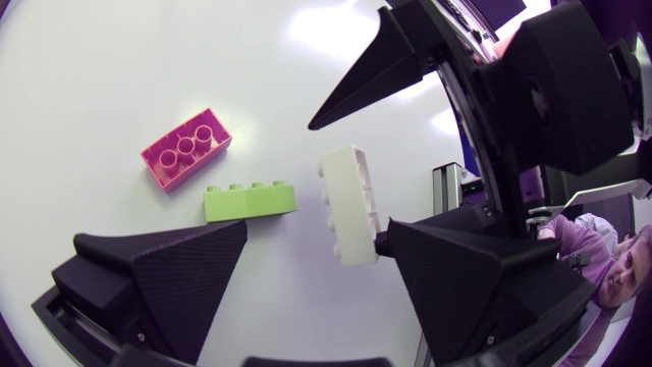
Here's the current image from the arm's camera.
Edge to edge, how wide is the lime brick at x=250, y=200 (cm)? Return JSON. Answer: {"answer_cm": 2.1}
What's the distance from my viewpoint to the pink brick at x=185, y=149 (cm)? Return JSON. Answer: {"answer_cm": 14.9}
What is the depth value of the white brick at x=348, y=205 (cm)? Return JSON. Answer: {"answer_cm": 11.7}
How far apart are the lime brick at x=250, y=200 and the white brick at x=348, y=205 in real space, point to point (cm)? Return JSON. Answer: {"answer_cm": 6.6}
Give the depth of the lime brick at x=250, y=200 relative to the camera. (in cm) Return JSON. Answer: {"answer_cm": 14.6}
